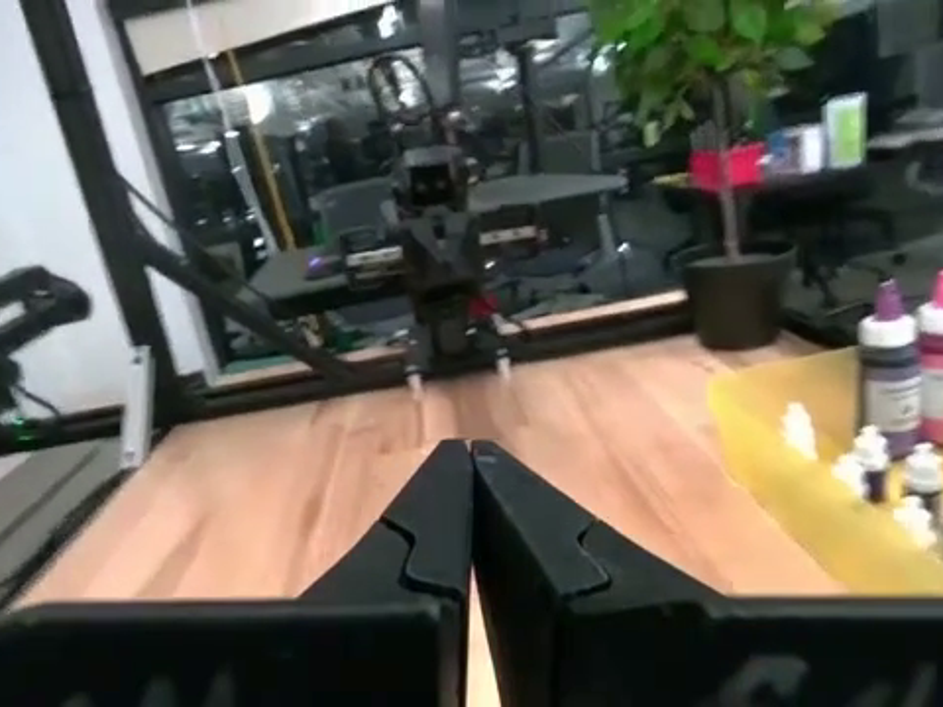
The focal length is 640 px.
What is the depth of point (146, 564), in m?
0.510
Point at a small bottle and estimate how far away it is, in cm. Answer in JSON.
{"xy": [924, 464], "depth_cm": 35.8}
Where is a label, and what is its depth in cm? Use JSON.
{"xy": [894, 401], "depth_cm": 42.3}
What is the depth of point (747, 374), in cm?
45.8
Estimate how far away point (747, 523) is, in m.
0.406
